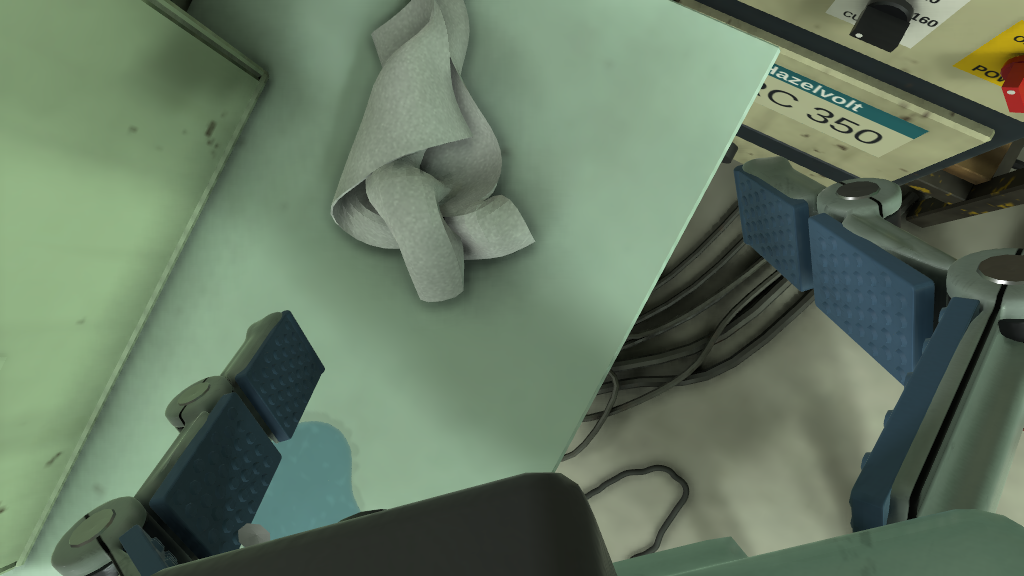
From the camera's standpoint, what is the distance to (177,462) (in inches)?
4.73

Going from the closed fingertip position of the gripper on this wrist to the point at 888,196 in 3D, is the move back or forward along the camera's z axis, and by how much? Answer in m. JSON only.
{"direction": "back", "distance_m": 0.055}

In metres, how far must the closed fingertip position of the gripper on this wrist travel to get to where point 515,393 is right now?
0.161

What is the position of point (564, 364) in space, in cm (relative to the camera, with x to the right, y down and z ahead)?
(3.0, 4.3, 31.7)

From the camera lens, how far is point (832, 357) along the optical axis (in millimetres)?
1099

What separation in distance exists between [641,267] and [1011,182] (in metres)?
0.844

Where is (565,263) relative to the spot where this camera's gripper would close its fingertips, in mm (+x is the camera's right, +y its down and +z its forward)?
(30, -10, 146)

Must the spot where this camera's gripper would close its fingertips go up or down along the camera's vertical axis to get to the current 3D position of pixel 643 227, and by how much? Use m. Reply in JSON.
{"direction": "up", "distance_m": 0.030}

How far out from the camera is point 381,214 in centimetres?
28.1

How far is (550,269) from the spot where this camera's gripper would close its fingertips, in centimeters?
14.9

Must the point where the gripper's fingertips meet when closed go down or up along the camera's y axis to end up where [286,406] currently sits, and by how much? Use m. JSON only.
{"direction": "down", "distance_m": 0.037}

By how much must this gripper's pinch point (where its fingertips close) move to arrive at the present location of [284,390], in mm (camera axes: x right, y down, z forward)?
(-65, 33, -12)

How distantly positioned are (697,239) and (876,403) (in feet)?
1.521

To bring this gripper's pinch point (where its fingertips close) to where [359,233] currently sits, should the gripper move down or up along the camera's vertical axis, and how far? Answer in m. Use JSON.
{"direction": "up", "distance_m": 0.027}

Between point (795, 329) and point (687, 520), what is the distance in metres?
0.438

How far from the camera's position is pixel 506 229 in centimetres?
29.1

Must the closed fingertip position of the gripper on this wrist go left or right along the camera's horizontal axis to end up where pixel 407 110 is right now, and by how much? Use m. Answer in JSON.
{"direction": "left", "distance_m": 0.053}

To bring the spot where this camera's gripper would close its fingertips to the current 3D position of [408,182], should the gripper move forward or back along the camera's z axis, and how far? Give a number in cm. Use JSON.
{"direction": "forward", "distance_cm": 10.4}

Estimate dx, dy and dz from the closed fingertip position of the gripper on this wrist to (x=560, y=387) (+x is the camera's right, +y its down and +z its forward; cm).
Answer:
(2.7, 6.0, 14.4)

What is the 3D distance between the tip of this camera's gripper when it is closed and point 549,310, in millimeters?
149
